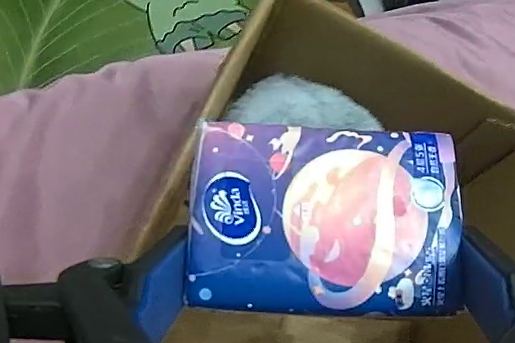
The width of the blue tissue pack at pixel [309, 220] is 4.3 centimeters.
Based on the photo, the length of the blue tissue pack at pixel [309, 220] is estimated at 6.3 centimeters.
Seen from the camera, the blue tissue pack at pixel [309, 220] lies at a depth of 12.6 centimeters.
